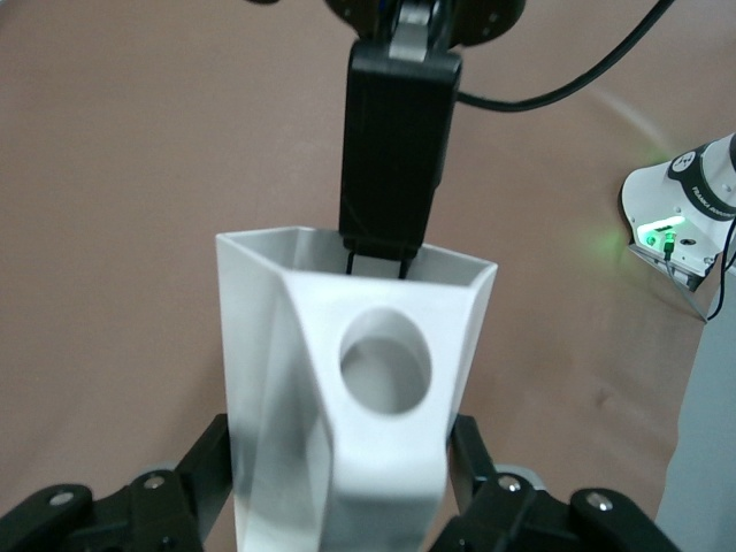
Input: How much greater is the camera distance to the spot at pixel (70,309) than to the spot at pixel (144,524)? Roughly is fine.
Output: The spot at pixel (70,309) is 45 cm farther back.
Input: Check which of the spot at pixel (421,121) and the spot at pixel (294,168) is farther from the camera.
Output: The spot at pixel (294,168), it's more distant.
Input: If I'm looking through this camera, how far away is the spot at pixel (515,182)? Roughly is fine.
Output: That's 75 cm.
Input: Based on this photo, what's the distance between the spot at pixel (421,121) and the spot at pixel (294,168)? Roughly is fine.
Output: 53 cm
Input: How far does the spot at pixel (144,524) sit from the spot at pixel (422,217)? Roughly is fine.
Output: It's about 13 cm.
Input: Depth estimate for the spot at pixel (522,320), please. Roughly is fine.
Output: It's about 71 cm away.
Input: How far do you reckon the spot at pixel (70,309) is from the spot at pixel (515,182)? Roughly is fine.
Output: It's about 68 cm.
Input: Can you tell if the spot at pixel (422,217) is more than 11 cm away from the camera?
Output: Yes.
